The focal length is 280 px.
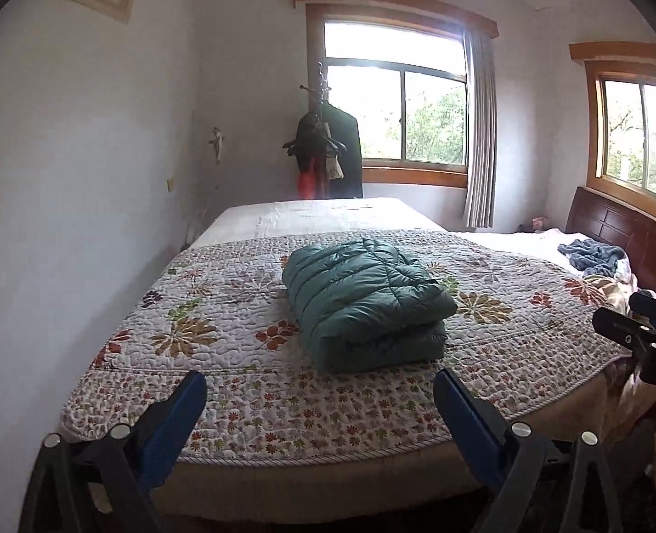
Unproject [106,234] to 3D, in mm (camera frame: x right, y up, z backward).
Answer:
(-1007, 171, -994)

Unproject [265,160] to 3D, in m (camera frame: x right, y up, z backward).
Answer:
(-0.486, 0.853, -2.103)

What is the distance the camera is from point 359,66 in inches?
78.87

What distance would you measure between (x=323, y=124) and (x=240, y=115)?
668 millimetres

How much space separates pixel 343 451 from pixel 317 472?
0.036 meters

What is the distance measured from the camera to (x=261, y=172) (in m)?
2.131

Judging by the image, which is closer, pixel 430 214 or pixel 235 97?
pixel 235 97

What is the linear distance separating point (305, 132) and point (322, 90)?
1.219 feet

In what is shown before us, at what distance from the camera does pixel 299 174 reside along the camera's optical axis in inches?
86.19

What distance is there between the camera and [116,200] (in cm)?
107.1

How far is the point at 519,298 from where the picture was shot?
0.521 metres

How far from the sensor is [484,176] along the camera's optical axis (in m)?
2.225

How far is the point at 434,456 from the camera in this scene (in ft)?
0.757

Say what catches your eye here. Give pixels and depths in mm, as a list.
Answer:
- floral quilt (227,309): 525 mm
- teal puffer jacket (365,301): 332 mm

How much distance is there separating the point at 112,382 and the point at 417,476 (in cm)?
45.3

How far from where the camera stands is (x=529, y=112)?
2.079 meters

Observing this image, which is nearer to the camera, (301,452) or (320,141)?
(301,452)
